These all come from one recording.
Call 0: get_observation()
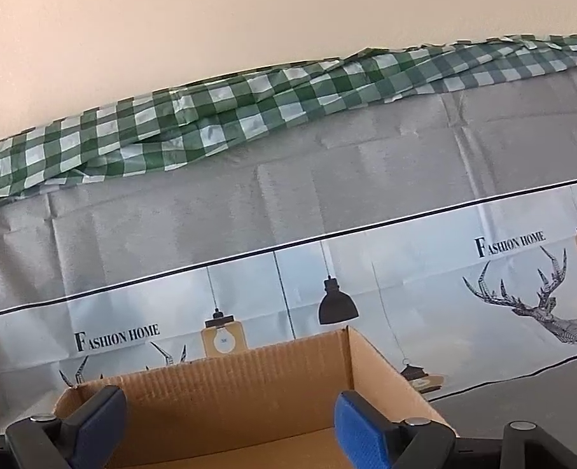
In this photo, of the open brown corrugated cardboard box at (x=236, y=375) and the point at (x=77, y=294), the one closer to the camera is the open brown corrugated cardboard box at (x=236, y=375).
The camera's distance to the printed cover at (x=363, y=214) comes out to 68.3 centimeters.
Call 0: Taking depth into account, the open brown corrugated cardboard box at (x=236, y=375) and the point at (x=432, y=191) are 43.1 centimeters apart.
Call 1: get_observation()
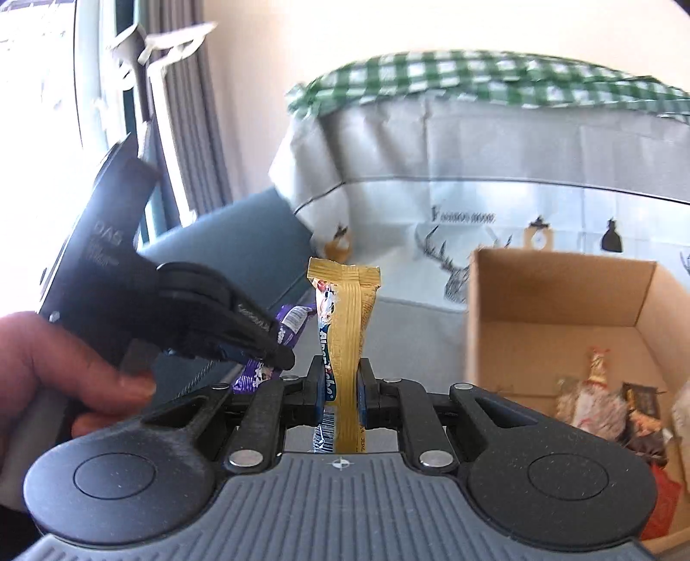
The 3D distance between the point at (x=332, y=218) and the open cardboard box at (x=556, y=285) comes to 40.2 centimeters.
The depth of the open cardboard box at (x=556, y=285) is 34.0 centimeters.
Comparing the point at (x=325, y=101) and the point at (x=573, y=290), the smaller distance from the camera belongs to the point at (x=573, y=290).
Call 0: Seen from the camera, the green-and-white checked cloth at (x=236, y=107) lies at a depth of 68.3 centimeters.
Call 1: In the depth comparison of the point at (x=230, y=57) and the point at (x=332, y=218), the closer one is the point at (x=332, y=218).
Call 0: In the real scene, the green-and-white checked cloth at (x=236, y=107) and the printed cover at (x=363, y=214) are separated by 24.2 centimeters, point to point.
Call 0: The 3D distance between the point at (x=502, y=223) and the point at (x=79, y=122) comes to 67.2 centimeters.
